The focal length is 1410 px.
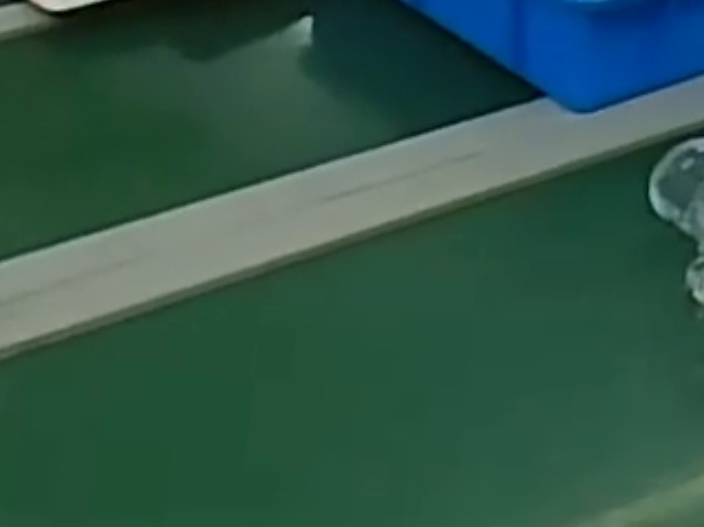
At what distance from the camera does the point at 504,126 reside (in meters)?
0.96

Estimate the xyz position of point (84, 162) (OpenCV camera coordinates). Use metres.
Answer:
(-0.205, -0.078, 1.101)

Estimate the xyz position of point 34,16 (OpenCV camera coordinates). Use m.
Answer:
(-0.240, -0.187, 1.086)

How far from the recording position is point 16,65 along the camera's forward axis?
3.517ft

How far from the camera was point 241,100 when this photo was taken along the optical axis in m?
1.13

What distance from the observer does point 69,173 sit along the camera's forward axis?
1098 mm

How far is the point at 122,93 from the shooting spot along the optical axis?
1.11 metres

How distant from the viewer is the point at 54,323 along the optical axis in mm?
791

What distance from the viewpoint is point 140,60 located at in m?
1.11

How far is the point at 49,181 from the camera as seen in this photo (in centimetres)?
109.2

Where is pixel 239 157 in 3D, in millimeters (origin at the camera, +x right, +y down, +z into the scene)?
(-90, -85, 1138)

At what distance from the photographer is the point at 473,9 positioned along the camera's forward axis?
986 millimetres
